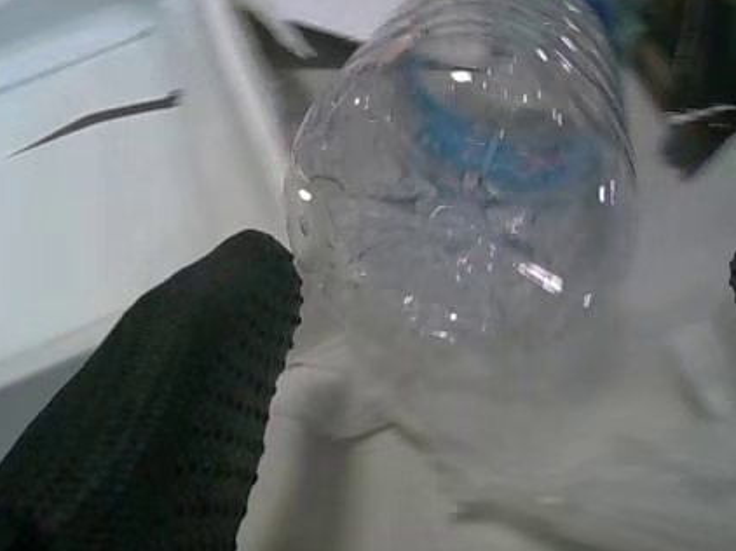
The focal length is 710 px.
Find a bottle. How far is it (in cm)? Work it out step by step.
Pixel: (463, 178)
Endpoints: (287, 177), (623, 123)
Size in the image = sqrt((623 - 287)^2 + (177 - 123)^2) = 340 px
Physical size: about 5.8 cm
Depth = focal length * physical size / size in the image = 710 * 5.8 / 340 = 12.1 cm
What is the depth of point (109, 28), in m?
0.200
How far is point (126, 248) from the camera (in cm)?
15.8
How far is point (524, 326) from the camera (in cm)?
12.0
